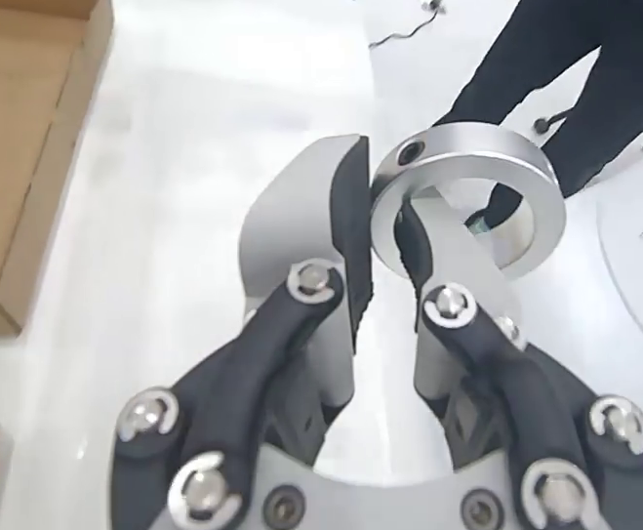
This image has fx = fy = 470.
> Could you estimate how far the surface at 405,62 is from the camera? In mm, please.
It's about 1694 mm away.
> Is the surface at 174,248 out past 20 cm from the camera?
Yes.
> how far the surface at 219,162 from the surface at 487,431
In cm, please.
It's about 38.6 cm.
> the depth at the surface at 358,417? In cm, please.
About 36.0 cm.
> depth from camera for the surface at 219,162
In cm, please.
Around 42.5 cm.
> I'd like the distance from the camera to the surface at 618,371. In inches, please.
It's 12.7 in away.
